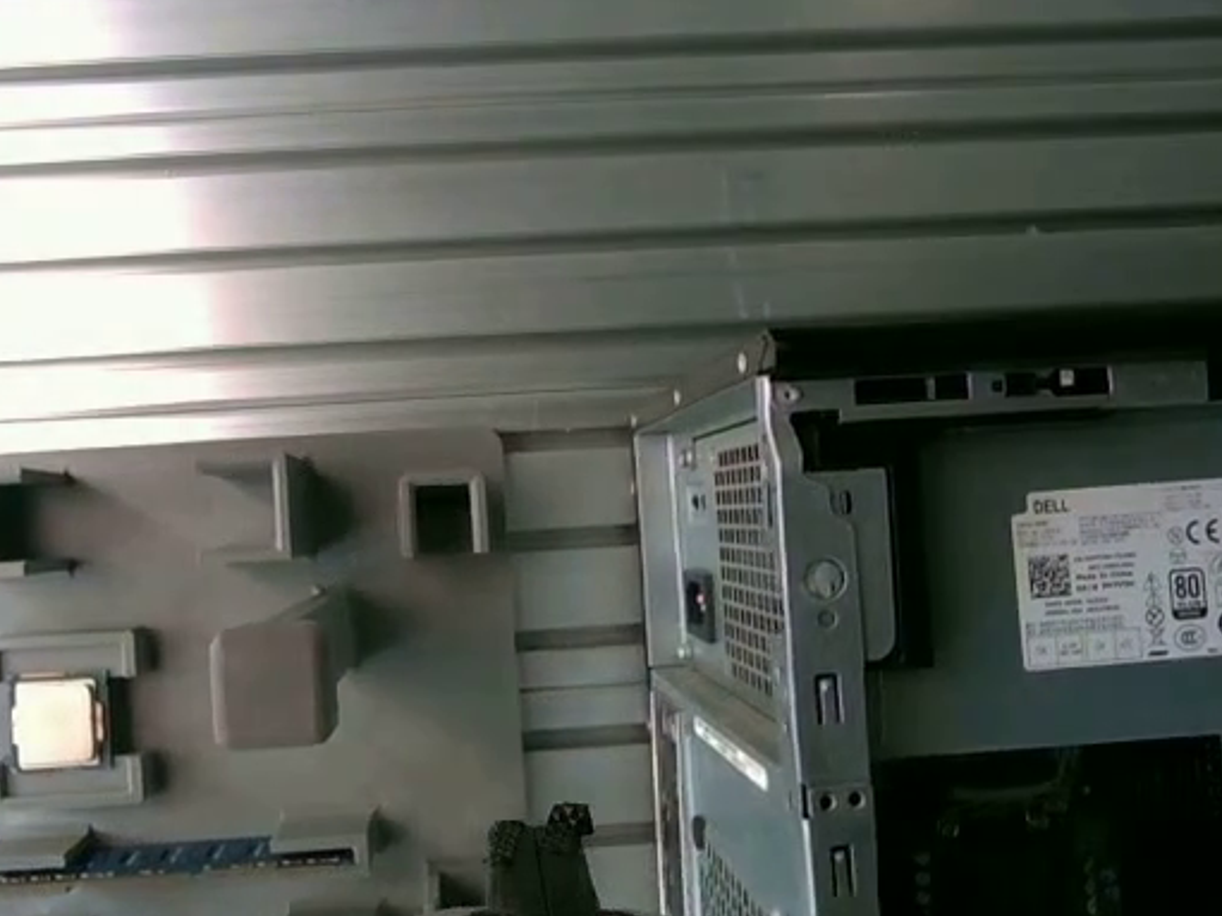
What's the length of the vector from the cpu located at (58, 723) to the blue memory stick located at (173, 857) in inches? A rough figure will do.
3 in
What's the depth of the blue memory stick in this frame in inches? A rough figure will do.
14 in
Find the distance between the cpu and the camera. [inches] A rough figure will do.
14 in
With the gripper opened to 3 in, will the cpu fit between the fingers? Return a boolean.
true
